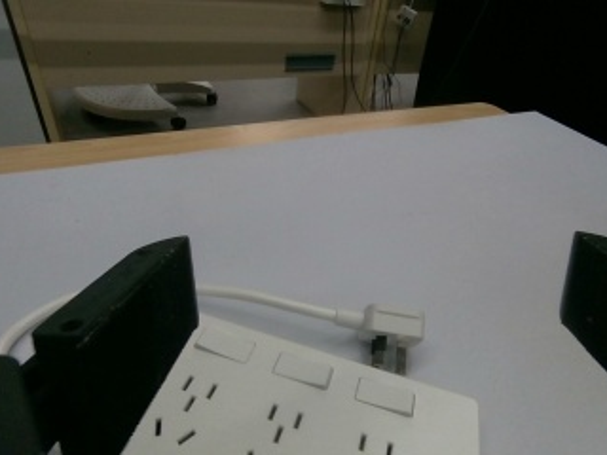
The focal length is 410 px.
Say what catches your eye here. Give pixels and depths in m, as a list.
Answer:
- power strip [313, 406]: 0.200 m
- plug [391, 328]: 0.234 m

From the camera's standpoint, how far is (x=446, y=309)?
0.958 ft

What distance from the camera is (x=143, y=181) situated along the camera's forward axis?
0.387m

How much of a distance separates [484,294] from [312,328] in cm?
14.0

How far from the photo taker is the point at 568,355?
0.266 m

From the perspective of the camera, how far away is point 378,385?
0.210m

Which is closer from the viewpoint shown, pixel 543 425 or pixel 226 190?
pixel 543 425

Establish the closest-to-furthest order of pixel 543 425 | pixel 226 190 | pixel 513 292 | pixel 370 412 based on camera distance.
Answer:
pixel 370 412 → pixel 543 425 → pixel 513 292 → pixel 226 190

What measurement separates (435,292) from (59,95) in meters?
2.028

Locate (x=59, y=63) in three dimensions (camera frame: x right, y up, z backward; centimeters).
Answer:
(-70.8, 48.0, -125.4)

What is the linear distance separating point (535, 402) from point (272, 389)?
0.160 metres

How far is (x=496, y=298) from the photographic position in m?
0.304

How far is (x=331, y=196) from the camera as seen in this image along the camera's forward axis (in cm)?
39.7

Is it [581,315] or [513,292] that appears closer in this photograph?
[581,315]

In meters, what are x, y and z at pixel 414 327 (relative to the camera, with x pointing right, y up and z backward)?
(0.065, -0.058, -0.236)

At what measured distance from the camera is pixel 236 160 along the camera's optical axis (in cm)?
43.3

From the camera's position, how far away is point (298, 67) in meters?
1.541

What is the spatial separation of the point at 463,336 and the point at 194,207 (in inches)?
9.44
